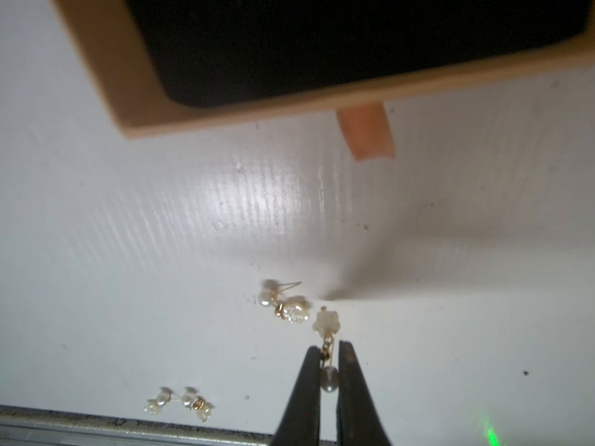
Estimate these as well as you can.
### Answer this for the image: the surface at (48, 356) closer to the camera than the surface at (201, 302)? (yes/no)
no

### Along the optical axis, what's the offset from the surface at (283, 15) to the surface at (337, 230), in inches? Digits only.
1.1

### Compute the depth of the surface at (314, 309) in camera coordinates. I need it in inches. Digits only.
4.4

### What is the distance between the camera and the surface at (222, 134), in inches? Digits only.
3.1

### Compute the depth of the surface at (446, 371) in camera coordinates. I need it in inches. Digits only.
4.8

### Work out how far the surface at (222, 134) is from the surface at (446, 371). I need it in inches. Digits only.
5.7

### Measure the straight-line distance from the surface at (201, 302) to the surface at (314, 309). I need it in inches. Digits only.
2.0

